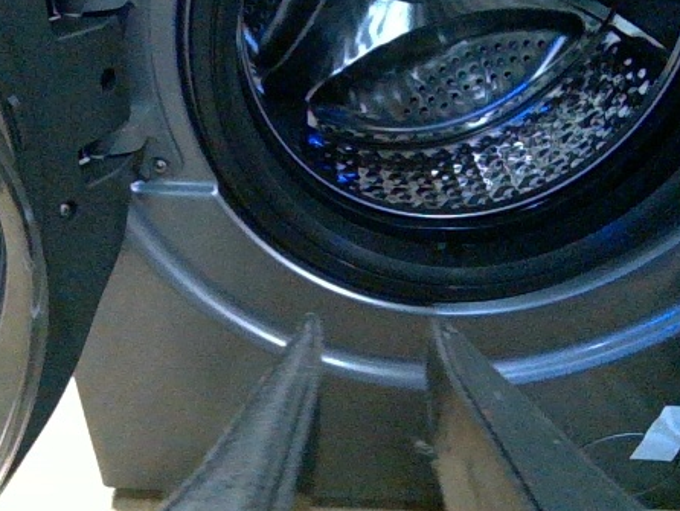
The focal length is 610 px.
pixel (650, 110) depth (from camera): 18 in
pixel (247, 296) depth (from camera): 19 in
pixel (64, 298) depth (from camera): 13 in
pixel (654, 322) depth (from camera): 19 in
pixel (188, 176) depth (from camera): 16 in
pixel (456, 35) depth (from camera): 32 in
